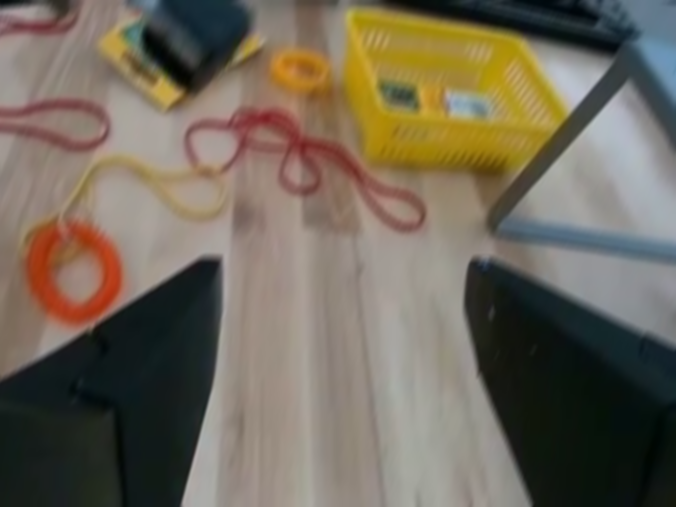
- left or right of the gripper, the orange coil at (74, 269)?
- left
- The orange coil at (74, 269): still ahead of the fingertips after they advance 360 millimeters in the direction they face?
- no
